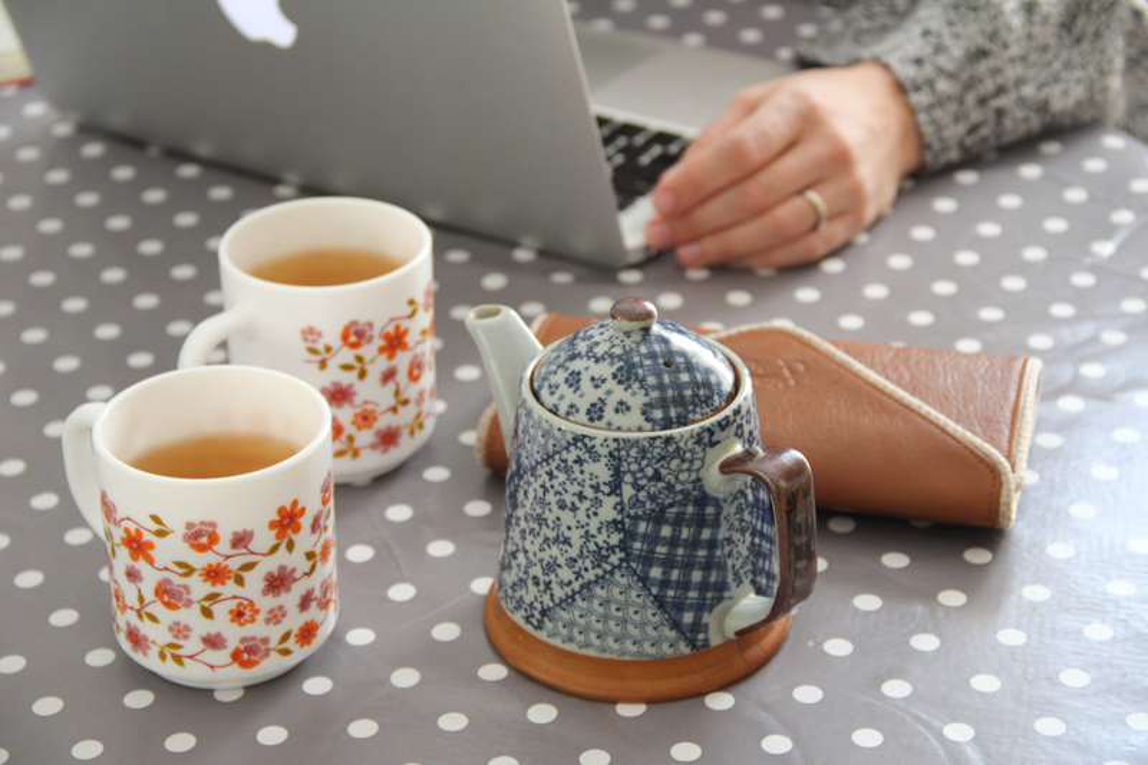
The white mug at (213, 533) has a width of 10.7 centimetres.
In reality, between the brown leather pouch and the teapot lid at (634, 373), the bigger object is the brown leather pouch.
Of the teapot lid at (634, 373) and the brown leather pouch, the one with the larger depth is the brown leather pouch.
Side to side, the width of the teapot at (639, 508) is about 12.6 centimetres.
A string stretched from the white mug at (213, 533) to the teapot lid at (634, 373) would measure 14.6 centimetres.
